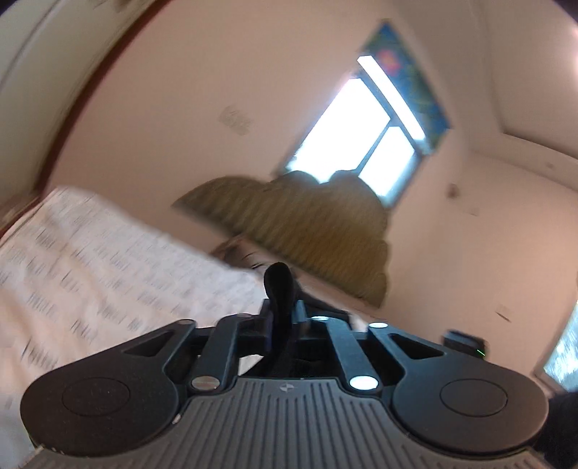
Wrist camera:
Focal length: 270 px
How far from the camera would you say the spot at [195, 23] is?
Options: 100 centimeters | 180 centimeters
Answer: 100 centimeters
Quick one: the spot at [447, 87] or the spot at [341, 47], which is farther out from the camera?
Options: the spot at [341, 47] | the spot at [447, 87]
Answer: the spot at [447, 87]
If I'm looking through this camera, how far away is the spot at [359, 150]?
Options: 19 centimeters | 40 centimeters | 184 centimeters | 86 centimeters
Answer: 184 centimeters
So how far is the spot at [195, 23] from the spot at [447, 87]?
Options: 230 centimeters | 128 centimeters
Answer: 230 centimeters
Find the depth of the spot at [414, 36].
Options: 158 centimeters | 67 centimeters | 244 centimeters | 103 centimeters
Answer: 158 centimeters
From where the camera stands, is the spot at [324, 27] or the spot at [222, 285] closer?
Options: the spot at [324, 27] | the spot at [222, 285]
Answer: the spot at [222, 285]
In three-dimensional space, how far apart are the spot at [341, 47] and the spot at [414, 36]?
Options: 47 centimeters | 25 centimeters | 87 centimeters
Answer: 87 centimeters
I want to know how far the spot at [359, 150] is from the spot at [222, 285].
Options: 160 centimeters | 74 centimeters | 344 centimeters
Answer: 160 centimeters
